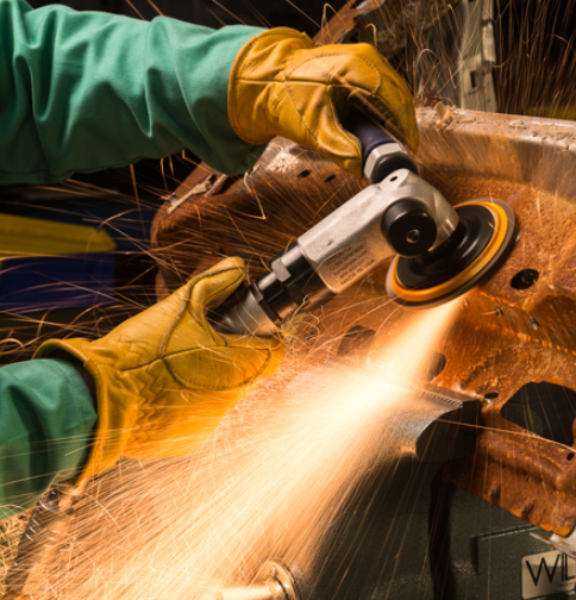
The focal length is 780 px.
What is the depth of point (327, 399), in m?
0.701
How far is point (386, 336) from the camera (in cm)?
72.8
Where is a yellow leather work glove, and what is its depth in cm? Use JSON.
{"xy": [168, 373], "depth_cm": 68.2}
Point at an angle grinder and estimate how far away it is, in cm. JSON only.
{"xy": [375, 239], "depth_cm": 60.7}
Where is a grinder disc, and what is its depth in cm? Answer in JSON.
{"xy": [456, 257], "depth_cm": 64.4}
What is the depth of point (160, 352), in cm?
67.9
